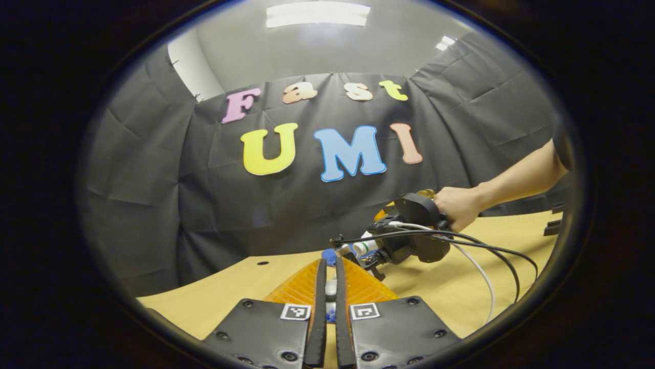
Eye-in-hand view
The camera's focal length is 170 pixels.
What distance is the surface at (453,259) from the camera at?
33 cm

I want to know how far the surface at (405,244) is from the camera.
25 cm

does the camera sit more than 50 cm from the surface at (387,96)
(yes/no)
Yes

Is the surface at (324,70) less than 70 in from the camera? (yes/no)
Yes

